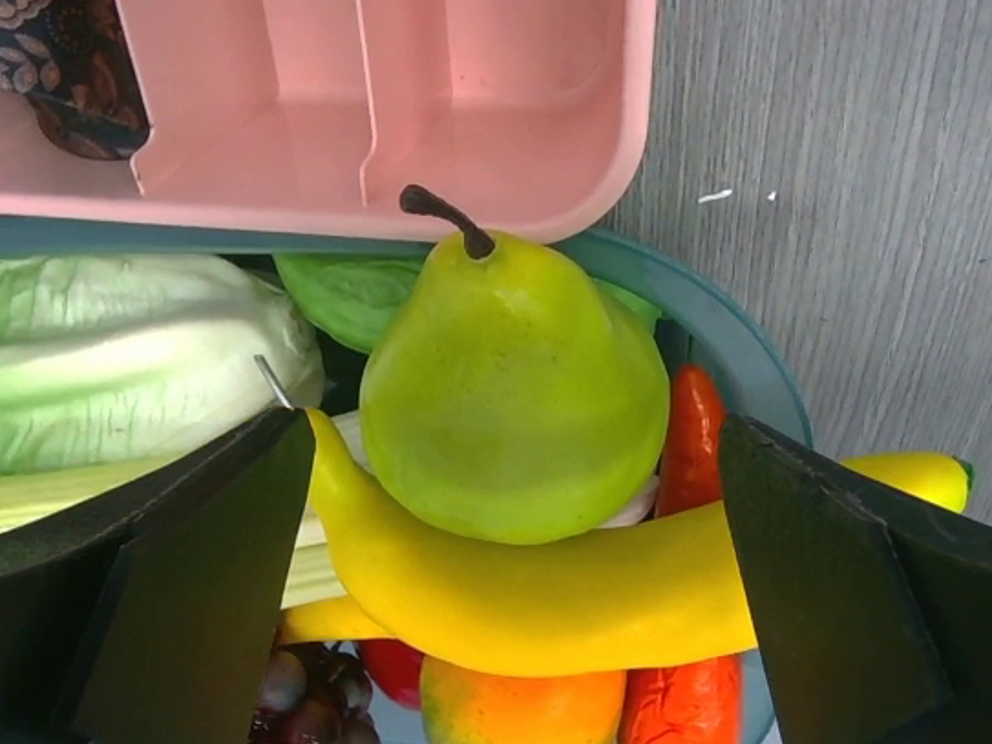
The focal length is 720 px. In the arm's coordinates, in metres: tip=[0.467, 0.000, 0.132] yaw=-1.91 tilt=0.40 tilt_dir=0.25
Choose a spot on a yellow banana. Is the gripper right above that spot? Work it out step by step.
Yellow banana: pixel (547, 582)
Where the gripper would land: (513, 426)
Error right in the image ≈ 0.008 m
Error up in the image ≈ -0.049 m
Image right, in the arm's axes = (cos(yaw), sin(yaw)) = (cos(-1.91), sin(-1.91)) = (-0.333, -0.943)
Image up, in the arm's axes = (-sin(yaw), cos(yaw)) = (0.943, -0.333)
Move = error right * image right + error up * image up = 0.008 * (-0.333, -0.943) + (-0.049) * (0.943, -0.333) = (-0.049, 0.009) m
Target = tip + move = (0.467, 0.000) + (-0.049, 0.009) = (0.418, 0.009) m
Length of the move = sqrt((-0.049)^2 + 0.009^2) = 0.050 m
Lined up (within 0.02 m)? 0.050 >= 0.02, so no
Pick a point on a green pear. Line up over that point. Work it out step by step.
Green pear: pixel (512, 379)
Where the gripper would land: (513, 426)
Error right in the image ≈ 0.001 m
Error up in the image ≈ 0.015 m
Image right, in the arm's axes = (cos(yaw), sin(yaw)) = (cos(-1.91), sin(-1.91)) = (-0.333, -0.943)
Image up, in the arm's axes = (-sin(yaw), cos(yaw)) = (0.943, -0.333)
Move = error right * image right + error up * image up = 0.001 * (-0.333, -0.943) + 0.015 * (0.943, -0.333) = (0.014, -0.006) m
Target = tip + move = (0.467, 0.000) + (0.014, -0.006) = (0.481, -0.006) m
Length of the move = sqrt(0.014^2 + (-0.006)^2) = 0.015 m
Lined up to begin with (within 0.02 m)? 0.015 < 0.02, so yes
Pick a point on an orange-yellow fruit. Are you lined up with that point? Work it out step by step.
Orange-yellow fruit: pixel (501, 724)
Where the gripper would land: (513, 426)
Error right in the image ≈ -0.004 m
Error up in the image ≈ -0.113 m
Image right, in the arm's axes = (cos(yaw), sin(yaw)) = (cos(-1.91), sin(-1.91)) = (-0.333, -0.943)
Image up, in the arm's axes = (-sin(yaw), cos(yaw)) = (0.943, -0.333)
Move = error right * image right + error up * image up = -0.004 * (-0.333, -0.943) + (-0.113) * (0.943, -0.333) = (-0.105, 0.041) m
Target = tip + move = (0.467, 0.000) + (-0.105, 0.041) = (0.362, 0.041) m
Length of the move = sqrt((-0.105)^2 + 0.041^2) = 0.113 m
Lined up (within 0.02 m)? 0.113 >= 0.02, so no
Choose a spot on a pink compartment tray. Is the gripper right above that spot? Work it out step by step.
Pink compartment tray: pixel (384, 44)
Where the gripper would land: (513, 426)
Error right in the image ≈ -0.044 m
Error up in the image ≈ 0.064 m
Image right, in the arm's axes = (cos(yaw), sin(yaw)) = (cos(-1.91), sin(-1.91)) = (-0.333, -0.943)
Image up, in the arm's axes = (-sin(yaw), cos(yaw)) = (0.943, -0.333)
Move = error right * image right + error up * image up = -0.044 * (-0.333, -0.943) + 0.064 * (0.943, -0.333) = (0.075, 0.020) m
Target = tip + move = (0.467, 0.000) + (0.075, 0.020) = (0.542, 0.020) m
Length of the move = sqrt(0.075^2 + 0.020^2) = 0.078 m
Lined up (within 0.02 m)? 0.078 >= 0.02, so no
